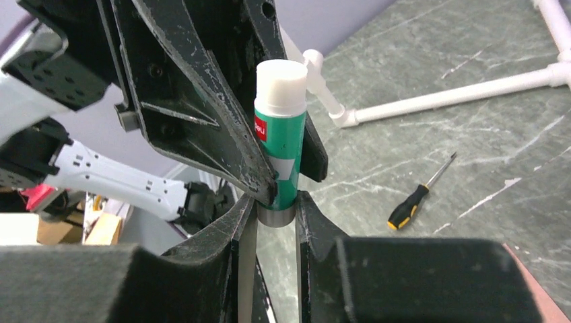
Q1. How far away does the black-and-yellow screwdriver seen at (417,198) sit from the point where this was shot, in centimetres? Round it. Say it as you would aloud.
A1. Forty-five centimetres

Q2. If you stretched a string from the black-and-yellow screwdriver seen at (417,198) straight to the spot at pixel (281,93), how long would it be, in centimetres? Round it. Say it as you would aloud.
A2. Forty-one centimetres

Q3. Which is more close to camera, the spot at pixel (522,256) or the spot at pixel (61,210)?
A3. The spot at pixel (522,256)

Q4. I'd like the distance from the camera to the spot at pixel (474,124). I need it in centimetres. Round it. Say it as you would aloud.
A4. Forty-eight centimetres

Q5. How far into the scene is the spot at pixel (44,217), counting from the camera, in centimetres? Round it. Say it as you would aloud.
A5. One hundred forty-three centimetres

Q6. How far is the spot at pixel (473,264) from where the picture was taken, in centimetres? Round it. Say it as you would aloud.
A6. Three centimetres

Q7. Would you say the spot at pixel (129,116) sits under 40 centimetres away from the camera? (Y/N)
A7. Y

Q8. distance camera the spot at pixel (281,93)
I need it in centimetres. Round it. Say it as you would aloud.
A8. Ten centimetres

